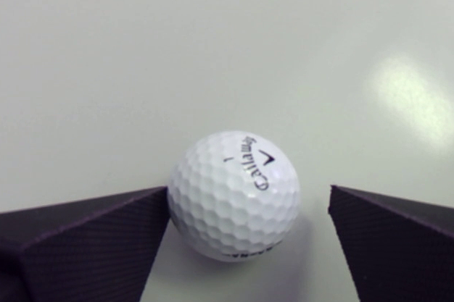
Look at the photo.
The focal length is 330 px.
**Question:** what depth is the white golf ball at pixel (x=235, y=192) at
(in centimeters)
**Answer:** It's about 8.8 cm away.

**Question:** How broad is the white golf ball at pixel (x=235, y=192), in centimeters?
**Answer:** That'd be about 3.9 cm.

